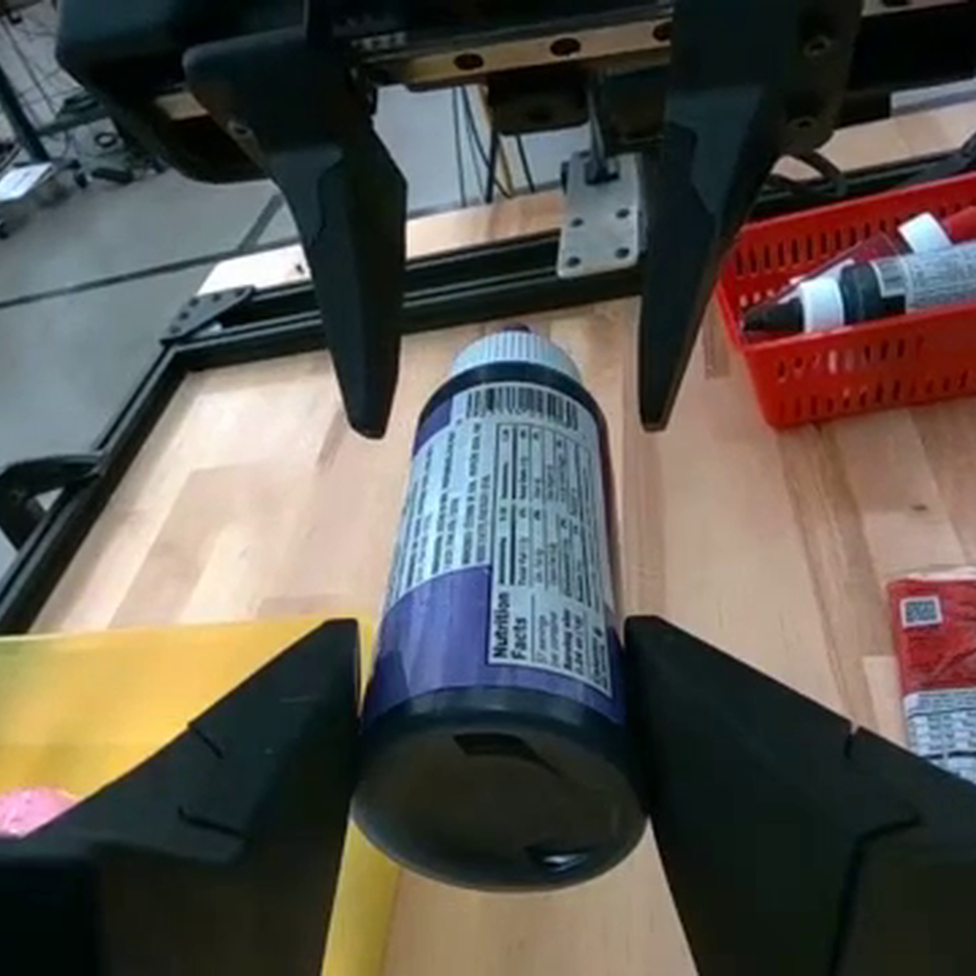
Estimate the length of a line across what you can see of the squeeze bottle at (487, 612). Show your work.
Physical span ~ 2.9 cm
Endpoints: (379, 624), (616, 599)
Apparent span = sqrt((616 - 379)**2 + (624 - 599)**2) = 238 px
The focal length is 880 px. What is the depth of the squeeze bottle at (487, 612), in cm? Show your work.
Distance = focal length * physical span / apparent span = 880 * 2.9 / 238 = 10.7 cm
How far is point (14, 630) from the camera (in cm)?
47.0
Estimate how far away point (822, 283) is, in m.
0.382
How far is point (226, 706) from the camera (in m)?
0.079
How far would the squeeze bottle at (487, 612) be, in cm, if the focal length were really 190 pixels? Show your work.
Distance = focal length * physical span / apparent span = 190 * 2.9 / 238 = 2.3 cm
